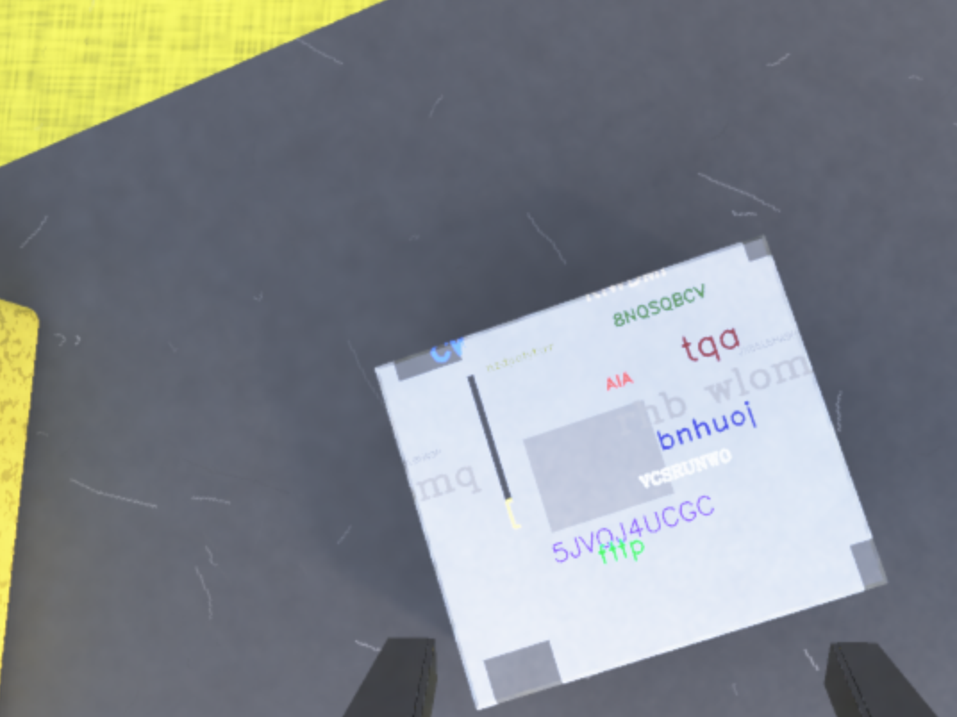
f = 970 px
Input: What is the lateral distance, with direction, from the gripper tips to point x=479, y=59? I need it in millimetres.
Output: left by 25 mm
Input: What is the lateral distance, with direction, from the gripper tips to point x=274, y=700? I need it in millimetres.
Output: left by 69 mm
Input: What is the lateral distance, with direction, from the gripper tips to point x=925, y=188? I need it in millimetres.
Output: right by 69 mm
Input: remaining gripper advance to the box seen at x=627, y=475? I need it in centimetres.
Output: 6.1 cm
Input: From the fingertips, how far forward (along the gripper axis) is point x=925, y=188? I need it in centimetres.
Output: 11.7 cm
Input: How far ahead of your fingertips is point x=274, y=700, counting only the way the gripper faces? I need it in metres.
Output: 0.081 m
